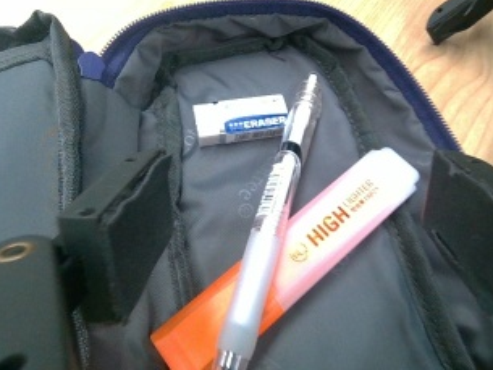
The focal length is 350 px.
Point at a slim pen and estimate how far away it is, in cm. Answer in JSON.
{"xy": [262, 248], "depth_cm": 11.9}
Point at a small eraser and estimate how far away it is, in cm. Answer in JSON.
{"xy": [236, 120], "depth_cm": 15.7}
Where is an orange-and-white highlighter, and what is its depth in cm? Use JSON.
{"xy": [332, 223], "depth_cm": 13.2}
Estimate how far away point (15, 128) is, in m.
0.13
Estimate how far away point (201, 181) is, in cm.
15.6
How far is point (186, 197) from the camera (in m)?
0.15
